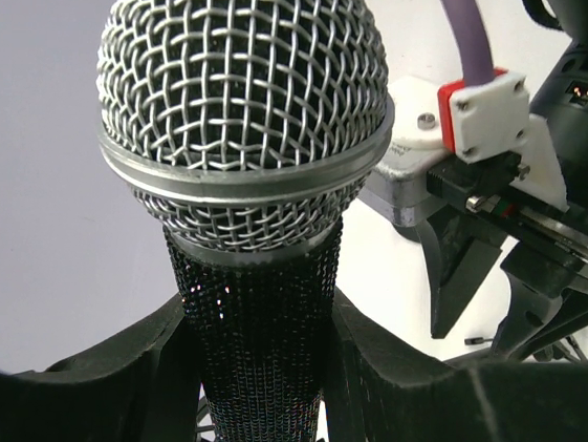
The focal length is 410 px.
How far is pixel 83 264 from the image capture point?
56.8 centimetres

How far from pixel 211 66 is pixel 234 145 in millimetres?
12

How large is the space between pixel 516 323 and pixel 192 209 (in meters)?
0.192

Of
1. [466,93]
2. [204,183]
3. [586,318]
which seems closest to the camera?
[204,183]

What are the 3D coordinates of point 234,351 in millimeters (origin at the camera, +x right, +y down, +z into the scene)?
(-15, 31, 98)

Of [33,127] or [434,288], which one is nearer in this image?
[434,288]

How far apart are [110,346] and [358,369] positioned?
0.167 ft

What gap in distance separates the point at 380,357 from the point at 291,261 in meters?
0.026

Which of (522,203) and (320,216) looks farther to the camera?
(522,203)

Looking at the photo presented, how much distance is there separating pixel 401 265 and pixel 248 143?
0.540m

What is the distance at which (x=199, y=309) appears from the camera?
93 mm

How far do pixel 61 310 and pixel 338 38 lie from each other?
604mm

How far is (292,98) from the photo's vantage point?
0.207 feet

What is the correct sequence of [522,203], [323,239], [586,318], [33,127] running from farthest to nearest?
1. [33,127]
2. [586,318]
3. [522,203]
4. [323,239]

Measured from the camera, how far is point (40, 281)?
53.1 centimetres

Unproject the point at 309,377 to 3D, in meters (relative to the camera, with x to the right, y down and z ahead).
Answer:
(0.004, 0.043, 0.111)

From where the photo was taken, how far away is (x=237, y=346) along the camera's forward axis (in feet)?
0.317

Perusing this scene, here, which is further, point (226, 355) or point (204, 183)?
point (226, 355)

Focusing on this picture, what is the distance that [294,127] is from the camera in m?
0.064

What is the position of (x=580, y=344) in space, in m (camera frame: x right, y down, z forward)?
(0.288, 0.124, 0.412)

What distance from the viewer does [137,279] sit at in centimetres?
62.4

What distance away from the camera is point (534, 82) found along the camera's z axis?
1.647 feet

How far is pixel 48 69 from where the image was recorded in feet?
1.746
